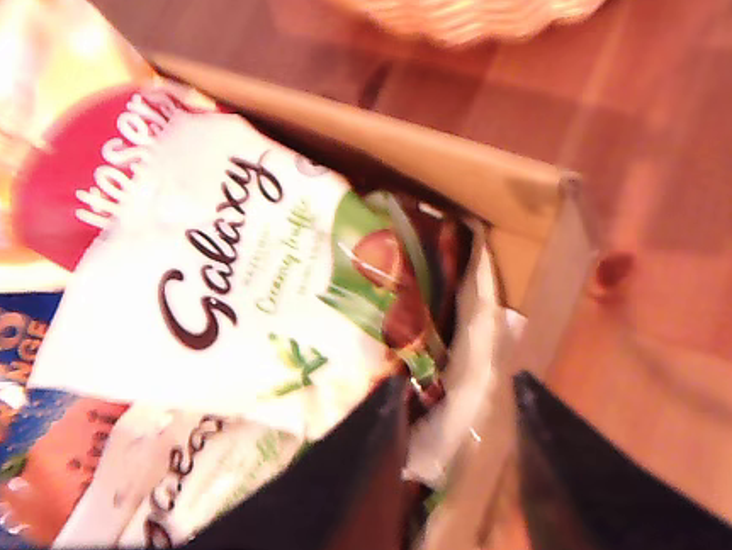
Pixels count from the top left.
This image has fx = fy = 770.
Question: How far are the Galaxy bag located at [233, 291] and point [58, 370] from each other?
(a) 104 mm
(b) 15 mm
(c) 29 mm
(d) 55 mm
Answer: (d)

Question: At what distance from the camera does the Galaxy bag located at [233, 291] appear?
(a) 169 mm
(b) 254 mm
(c) 113 mm
(d) 381 mm
Answer: (b)

Question: How far is point [493, 384] from point [335, 123]?
(a) 185 mm
(b) 107 mm
(c) 36 mm
(d) 62 mm
Answer: (b)

Question: What depth does the camera see point [58, 370] at?
(a) 236 mm
(b) 504 mm
(c) 1074 mm
Answer: (a)

